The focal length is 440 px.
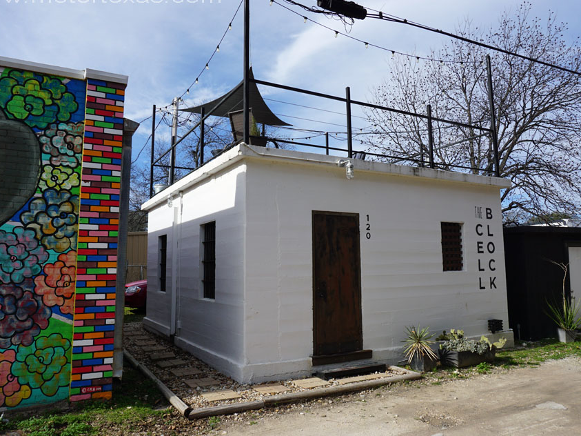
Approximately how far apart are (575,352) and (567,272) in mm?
2532

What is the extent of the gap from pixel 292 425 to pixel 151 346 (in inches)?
200

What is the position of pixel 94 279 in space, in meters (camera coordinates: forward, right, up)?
(5.29, -2.34, -0.74)

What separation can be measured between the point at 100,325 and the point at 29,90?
2922 millimetres

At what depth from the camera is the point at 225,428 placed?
4688 millimetres

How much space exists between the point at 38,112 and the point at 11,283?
2.01m

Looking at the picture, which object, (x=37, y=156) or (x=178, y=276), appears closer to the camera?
(x=37, y=156)

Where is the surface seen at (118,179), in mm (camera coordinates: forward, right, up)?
(5549, -2162, 483)

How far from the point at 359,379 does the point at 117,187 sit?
4.24 meters

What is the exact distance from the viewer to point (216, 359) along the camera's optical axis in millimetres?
6944

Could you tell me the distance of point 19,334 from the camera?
4.93m

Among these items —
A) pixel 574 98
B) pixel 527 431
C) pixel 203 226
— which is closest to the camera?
pixel 527 431

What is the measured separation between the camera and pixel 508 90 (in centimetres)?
1416

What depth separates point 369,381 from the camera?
6.19 meters

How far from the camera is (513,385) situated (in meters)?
6.21

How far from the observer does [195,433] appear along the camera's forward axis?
15.0 ft

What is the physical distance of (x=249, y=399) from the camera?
5401 mm

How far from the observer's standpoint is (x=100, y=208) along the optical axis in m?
5.40

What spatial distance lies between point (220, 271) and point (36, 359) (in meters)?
2.82

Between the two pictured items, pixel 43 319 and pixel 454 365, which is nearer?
pixel 43 319

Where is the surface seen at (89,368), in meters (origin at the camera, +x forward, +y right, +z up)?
(5.16, -2.34, -1.75)

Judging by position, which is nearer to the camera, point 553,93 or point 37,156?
point 37,156

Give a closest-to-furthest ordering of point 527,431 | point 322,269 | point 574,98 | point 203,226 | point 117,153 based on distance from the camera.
point 527,431, point 117,153, point 322,269, point 203,226, point 574,98
